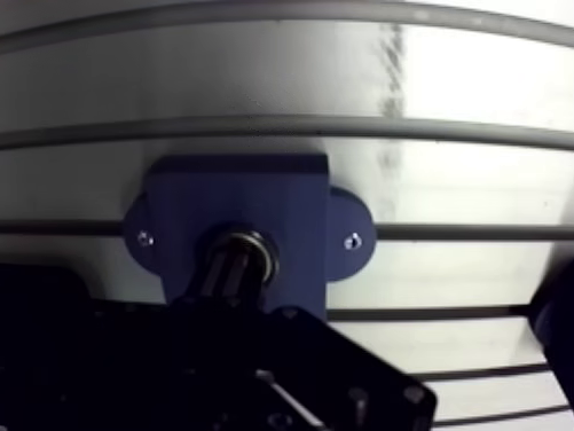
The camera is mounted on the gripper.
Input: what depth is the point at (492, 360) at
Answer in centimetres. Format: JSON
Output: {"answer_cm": 24}
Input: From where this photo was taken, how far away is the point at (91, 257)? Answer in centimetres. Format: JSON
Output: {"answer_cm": 22}
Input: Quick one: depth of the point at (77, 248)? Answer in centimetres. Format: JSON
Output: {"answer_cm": 22}
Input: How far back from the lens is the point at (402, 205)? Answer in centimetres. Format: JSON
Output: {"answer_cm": 20}
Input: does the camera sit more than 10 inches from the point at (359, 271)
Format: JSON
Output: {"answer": false}
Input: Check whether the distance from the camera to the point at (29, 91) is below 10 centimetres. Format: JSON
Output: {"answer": false}
